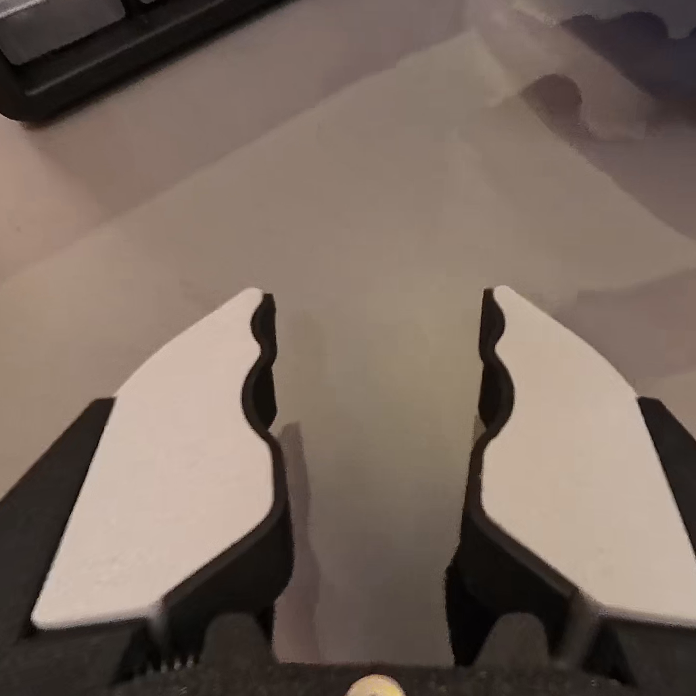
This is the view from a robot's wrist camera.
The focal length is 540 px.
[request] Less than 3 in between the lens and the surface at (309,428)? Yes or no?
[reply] no
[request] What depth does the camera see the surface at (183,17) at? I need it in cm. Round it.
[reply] 24 cm
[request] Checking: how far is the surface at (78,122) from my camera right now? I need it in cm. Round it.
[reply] 25 cm
